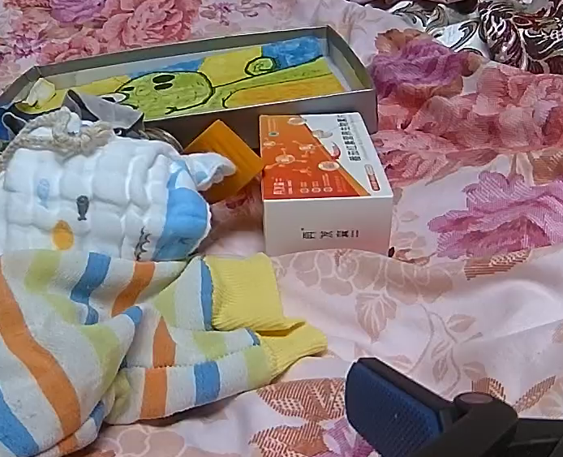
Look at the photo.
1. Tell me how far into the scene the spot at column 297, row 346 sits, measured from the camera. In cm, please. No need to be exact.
I'd say 27 cm.
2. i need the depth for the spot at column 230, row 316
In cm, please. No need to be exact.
28 cm, roughly.
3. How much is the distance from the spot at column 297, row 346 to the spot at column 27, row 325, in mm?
It comes to 118 mm.
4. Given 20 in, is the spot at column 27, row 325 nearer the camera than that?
Yes.
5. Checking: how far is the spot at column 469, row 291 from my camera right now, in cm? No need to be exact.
Looks like 28 cm.
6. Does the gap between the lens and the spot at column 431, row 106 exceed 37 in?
No.
